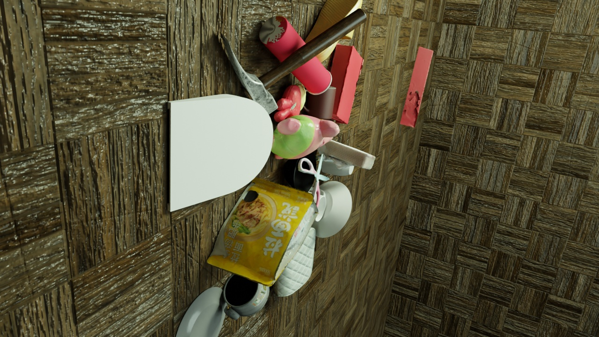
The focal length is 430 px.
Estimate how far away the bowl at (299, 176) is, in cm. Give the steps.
Edge pixels: (307, 155), (307, 191)
Actual size across the line of sight ≈ 9.7 cm
Size in the image = 191 − 155 = 36 px
Distance = focal length × actual size ÷ size in the image = 430 × 9.7 ÷ 36 = 115.9 cm
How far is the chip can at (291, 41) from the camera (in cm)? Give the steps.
Edge pixels: (266, 20), (324, 91)
Actual size across the line of sight ≈ 20.4 cm
Size in the image = √((324 − 266)² + (91 − 20)²) = 92 px
Distance = focal length × actual size ÷ size in the image = 430 × 20.4 ÷ 92 = 95.3 cm
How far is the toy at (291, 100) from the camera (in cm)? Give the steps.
Edge pixels: (301, 84), (276, 122)
Actual size across the line of sight ≈ 10.9 cm
Size in the image = √((301 − 276)² + (122 − 84)²) = 45 px
Distance = focal length × actual size ÷ size in the image = 430 × 10.9 ÷ 45 = 104.2 cm
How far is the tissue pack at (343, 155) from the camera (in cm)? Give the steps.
Edge pixels: (321, 146), (373, 165)
Actual size across the line of sight ≈ 16.0 cm
Size in the image = √((373 − 321)² + (165 − 146)²) = 55 px
Distance = focal length × actual size ÷ size in the image = 430 × 16.0 ÷ 55 = 125.1 cm
